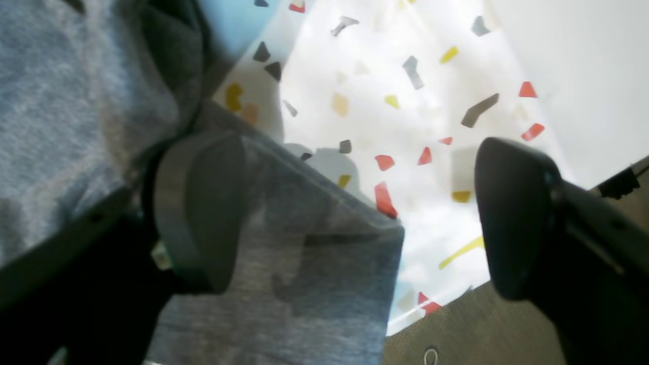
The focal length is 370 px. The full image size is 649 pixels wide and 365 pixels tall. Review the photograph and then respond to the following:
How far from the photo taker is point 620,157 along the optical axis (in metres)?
0.172

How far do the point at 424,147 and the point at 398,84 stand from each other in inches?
1.27

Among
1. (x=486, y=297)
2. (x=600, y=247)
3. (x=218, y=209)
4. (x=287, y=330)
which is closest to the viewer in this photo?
(x=600, y=247)

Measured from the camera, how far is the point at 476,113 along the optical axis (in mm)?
170

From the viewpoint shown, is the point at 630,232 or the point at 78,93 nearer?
the point at 630,232

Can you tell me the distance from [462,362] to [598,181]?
104.2 centimetres

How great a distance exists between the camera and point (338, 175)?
185 millimetres

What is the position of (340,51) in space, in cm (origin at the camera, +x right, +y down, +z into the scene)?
(0.8, -6.0, 17.4)

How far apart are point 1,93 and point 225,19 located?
104 mm

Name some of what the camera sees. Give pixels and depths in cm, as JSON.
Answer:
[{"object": "sleeve", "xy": [301, 278], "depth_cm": 19.1}]

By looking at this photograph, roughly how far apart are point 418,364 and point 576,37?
3.528 ft

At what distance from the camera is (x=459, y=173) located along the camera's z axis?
0.178m

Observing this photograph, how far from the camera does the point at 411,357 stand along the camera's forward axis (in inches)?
41.06

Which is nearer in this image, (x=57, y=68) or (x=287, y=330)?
(x=57, y=68)

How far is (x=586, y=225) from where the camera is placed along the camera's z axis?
63 millimetres

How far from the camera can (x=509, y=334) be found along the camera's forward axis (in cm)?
101.4

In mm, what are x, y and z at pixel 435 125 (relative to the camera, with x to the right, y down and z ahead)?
(53, -27, 175)

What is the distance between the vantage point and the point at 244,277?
0.196 m
